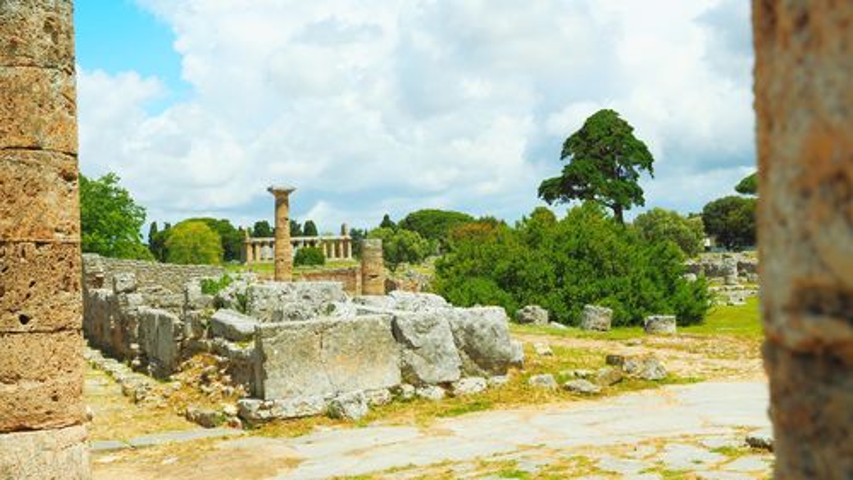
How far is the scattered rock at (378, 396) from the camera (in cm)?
1215.6
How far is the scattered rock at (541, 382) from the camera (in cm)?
1295.3
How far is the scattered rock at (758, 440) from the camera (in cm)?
827.0
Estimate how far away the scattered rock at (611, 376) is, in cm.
1305.5
